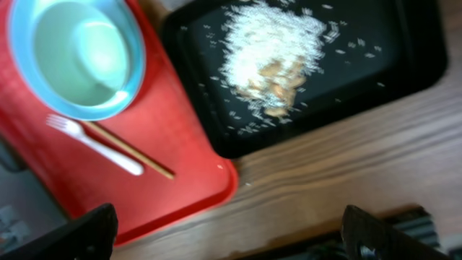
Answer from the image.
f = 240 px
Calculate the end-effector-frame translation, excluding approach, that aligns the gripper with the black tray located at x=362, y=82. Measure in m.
right by 0.163, up by 0.004
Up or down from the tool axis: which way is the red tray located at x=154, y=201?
down
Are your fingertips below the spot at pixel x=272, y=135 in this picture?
yes
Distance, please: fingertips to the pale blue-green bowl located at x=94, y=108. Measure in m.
0.308
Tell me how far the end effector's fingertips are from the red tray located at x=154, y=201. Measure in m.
0.325
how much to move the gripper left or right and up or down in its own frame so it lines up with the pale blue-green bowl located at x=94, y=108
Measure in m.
left by 0.192, down by 0.039
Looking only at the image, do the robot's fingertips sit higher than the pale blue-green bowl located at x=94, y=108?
no
